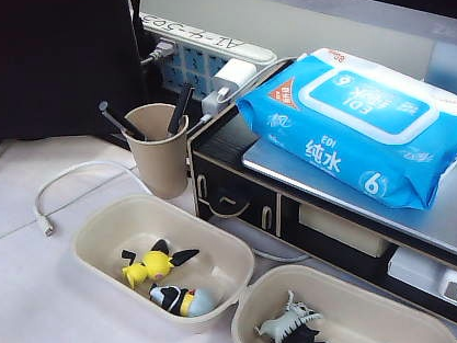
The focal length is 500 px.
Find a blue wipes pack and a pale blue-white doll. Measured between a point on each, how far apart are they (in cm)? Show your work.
Blue wipes pack: at (366, 123), depth ≈ 43.0 cm
Pale blue-white doll: at (189, 300), depth ≈ 46.4 cm
Difference in the image plane ≈ 22.2 cm
Depth difference = 46.4 - 43.0 = 3.4 cm
Straight-line distance = √(difference in the image plane² + depth difference²) = √(22.2² + 3.4²) = 22.5 cm
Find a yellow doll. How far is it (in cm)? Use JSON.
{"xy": [148, 270], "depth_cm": 50.8}
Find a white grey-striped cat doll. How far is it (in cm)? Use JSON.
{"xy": [284, 323], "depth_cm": 46.2}
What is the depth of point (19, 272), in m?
0.544
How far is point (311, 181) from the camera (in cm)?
45.0
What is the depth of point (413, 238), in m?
0.410
